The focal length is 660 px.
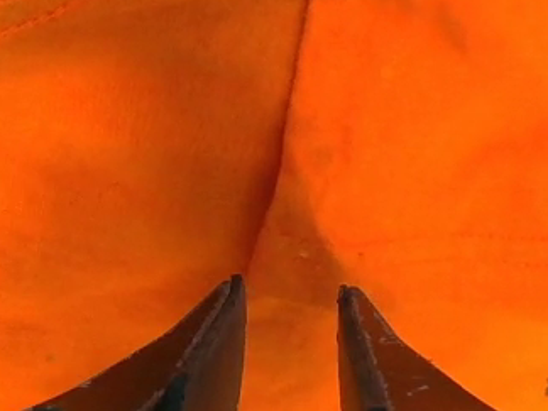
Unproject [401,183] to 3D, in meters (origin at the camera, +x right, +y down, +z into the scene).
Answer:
(0.031, -0.005, 0.160)

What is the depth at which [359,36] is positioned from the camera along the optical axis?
0.471 ft

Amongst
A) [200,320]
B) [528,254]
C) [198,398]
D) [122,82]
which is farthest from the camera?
[528,254]

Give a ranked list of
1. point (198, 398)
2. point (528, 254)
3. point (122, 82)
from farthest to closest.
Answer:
point (528, 254)
point (122, 82)
point (198, 398)

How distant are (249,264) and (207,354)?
0.069m

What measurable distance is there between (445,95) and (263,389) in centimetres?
9.4

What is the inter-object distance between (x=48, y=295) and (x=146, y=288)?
0.87 inches

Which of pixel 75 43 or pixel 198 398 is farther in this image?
pixel 75 43

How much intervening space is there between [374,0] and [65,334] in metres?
0.104

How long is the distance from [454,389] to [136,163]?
0.088m

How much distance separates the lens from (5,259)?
14.6 cm

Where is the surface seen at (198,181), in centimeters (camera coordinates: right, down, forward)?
(-1.7, -0.5, 15.4)

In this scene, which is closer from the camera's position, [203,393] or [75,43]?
[203,393]

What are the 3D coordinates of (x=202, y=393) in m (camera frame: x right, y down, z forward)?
(-0.010, 0.027, 0.095)

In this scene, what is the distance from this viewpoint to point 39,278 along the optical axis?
0.150 metres

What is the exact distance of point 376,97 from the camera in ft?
0.491

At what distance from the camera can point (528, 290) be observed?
0.180 m

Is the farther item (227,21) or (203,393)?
(227,21)

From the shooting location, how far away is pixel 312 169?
0.510ft

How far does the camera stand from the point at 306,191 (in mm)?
158

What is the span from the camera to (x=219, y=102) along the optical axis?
146 mm

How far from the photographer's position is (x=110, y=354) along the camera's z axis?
0.165 metres

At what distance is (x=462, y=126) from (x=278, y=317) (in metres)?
0.069
